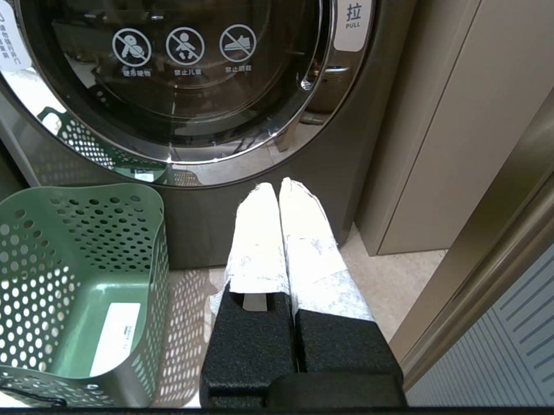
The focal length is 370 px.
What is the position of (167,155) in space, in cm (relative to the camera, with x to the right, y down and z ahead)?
(-18.2, -8.6, 60.7)

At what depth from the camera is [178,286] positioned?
2.727 feet

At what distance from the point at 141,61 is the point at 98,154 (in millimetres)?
178

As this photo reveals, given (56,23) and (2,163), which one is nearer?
(56,23)

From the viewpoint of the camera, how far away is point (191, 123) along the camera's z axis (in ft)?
1.904

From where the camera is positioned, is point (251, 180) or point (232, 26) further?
point (251, 180)

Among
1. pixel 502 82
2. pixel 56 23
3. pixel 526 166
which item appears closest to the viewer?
pixel 526 166

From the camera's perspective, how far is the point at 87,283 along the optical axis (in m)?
0.803

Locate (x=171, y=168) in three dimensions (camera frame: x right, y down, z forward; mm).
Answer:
(-179, -66, 625)

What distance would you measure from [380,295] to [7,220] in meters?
0.757

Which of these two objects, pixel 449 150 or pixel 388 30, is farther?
pixel 449 150

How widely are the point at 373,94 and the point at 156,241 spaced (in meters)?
0.425

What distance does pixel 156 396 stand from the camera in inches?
26.64

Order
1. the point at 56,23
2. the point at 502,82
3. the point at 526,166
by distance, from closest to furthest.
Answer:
the point at 526,166 → the point at 56,23 → the point at 502,82

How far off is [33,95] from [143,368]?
0.447 metres

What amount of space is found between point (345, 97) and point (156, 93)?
0.287 meters

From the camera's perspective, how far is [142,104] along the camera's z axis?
1.790 ft

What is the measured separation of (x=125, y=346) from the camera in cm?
74.4

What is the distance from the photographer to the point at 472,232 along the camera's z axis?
15.57 inches

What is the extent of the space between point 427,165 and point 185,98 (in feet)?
1.458

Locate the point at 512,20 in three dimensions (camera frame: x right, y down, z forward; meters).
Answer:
(0.310, -0.247, 0.518)

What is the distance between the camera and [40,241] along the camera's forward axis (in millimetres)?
679

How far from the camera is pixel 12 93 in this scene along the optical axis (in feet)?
1.654
